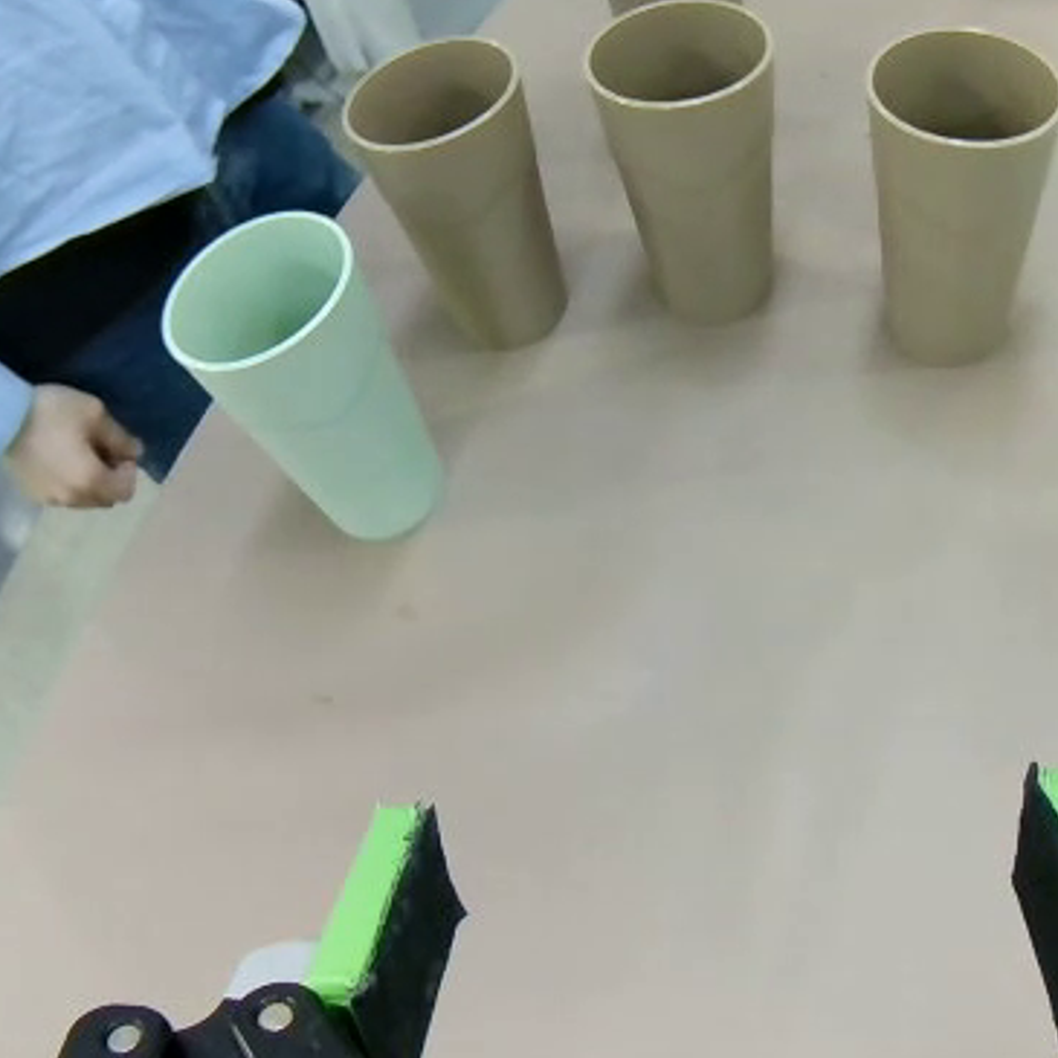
Side to side, the width of the tan cup at [485, 192] is about 7cm.
